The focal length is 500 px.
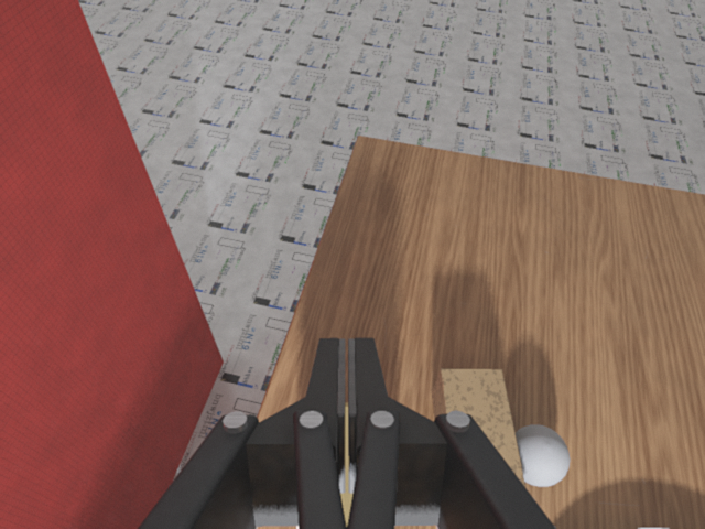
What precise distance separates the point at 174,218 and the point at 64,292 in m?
1.011

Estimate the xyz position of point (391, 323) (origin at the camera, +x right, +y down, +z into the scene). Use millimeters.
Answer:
(36, 54, 456)

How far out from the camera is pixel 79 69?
0.599 meters

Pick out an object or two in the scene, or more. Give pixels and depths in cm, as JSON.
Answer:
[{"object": "ball", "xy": [542, 455], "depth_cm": 34.7}]

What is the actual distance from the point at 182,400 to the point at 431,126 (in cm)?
138.4

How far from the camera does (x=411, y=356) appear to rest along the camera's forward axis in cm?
43.6

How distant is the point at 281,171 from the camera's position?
177.3 centimetres

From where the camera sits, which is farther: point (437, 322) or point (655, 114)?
point (655, 114)

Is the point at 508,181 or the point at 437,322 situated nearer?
the point at 437,322

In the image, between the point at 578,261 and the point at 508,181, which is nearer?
the point at 578,261

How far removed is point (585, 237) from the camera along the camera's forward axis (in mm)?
526

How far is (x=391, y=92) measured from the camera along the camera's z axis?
208.5 cm

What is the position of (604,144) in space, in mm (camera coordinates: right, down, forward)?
(970, -461, 1911)

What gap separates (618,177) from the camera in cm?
179.9

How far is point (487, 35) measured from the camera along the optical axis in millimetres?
2385

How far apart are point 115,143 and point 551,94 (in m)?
1.920

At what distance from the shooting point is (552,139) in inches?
75.69

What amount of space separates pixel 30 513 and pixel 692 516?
76.7 centimetres
